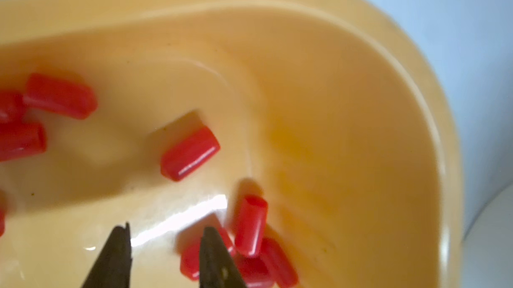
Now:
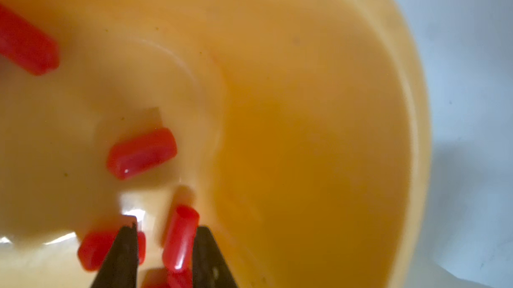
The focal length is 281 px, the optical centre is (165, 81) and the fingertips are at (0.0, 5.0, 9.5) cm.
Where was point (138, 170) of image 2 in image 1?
[189, 170]
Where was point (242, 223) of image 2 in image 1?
[304, 197]
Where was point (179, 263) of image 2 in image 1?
[252, 248]
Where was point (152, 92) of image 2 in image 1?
[185, 99]
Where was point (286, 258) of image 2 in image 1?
[348, 224]
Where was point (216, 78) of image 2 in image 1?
[237, 66]
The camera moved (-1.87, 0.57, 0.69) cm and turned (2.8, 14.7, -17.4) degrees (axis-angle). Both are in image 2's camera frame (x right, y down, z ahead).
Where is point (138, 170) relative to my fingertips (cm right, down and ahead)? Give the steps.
Match in image 1: (189, 170)
Lens distortion: small
Corrected for the turn = (189, 170) rotated by (-2.8, -14.7, 17.4) degrees = (86, 180)
Parallax in x = 86 - 138 = -52 px
Pixels from centre = 86 - 165 = -79 px
Depth = (focal length * move right - pixels from centre * move ahead) / parallax = (281 * (-1.87) - (-79) * 0.69) / (-52) = (-525.47 - (-54.51)) / (-52) = -470.96 / (-52) = 9.1 cm
Right of the camera: about -0.9 cm
Down from the camera: about 2.7 cm
From the fingertips = (right, down, depth) - fingertips = (-0.9, 2.7, 9.1) - (0.0, 5.0, 9.5) = (-0.9, -2.3, -0.4) cm
Is that point where the fingertips would close? no
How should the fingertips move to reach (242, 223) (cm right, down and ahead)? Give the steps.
Match in image 1: (304, 197)
Lens distortion: small
Corrected for the turn = (304, 197) rotated by (-2.8, -14.7, 17.4) degrees = (186, 229)
Parallax in x = 186 - 242 = -56 px
Pixels from centre = 186 - 165 = 21 px
Depth = (focal length * move right - pixels from centre * move ahead) / parallax = (281 * (-1.87) - 21 * 0.69) / (-56) = (-525.47 - 14.49) / (-56) = -539.96 / (-56) = 9.6 cm
Right of the camera: about 2.7 cm
Down from the camera: about 4.6 cm
From the fingertips = (right, down, depth) - fingertips = (2.7, 4.6, 9.6) - (0.0, 5.0, 9.5) = (2.7, -0.4, 0.1) cm
Is that point where the fingertips would close? maybe
